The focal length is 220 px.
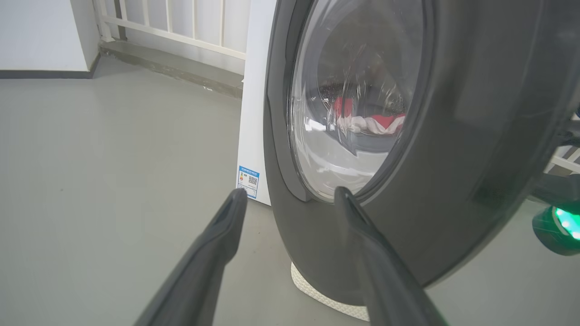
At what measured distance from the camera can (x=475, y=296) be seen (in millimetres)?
639

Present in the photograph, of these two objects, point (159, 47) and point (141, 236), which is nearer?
point (141, 236)

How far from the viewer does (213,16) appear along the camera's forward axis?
48.73 inches

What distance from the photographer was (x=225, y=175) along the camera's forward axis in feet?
2.70

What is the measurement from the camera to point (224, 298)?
50.0 cm

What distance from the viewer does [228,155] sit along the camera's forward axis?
3.048ft

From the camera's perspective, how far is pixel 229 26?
1.25 m

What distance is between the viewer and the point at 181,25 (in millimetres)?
1322

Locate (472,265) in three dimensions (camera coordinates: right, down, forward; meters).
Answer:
(0.624, 0.308, 0.731)

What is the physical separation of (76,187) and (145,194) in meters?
0.21

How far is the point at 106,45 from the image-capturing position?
1450 mm

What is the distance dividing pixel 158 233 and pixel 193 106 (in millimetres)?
862

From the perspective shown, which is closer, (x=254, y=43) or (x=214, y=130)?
(x=254, y=43)

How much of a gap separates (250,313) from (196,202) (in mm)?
373

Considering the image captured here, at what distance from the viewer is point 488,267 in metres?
0.73

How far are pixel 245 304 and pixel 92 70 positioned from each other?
169.2 centimetres

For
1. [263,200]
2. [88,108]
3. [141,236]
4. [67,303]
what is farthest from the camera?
[88,108]

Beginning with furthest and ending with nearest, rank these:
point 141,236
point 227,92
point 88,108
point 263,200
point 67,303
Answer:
point 227,92
point 88,108
point 263,200
point 141,236
point 67,303

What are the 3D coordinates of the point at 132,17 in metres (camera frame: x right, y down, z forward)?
(-1.036, -1.040, 1.373)

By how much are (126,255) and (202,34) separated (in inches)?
52.63

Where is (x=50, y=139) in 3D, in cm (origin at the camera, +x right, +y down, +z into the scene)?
(-91.7, -13.9, 78.9)

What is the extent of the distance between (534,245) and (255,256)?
116.9cm

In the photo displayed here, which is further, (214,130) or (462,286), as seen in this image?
(214,130)
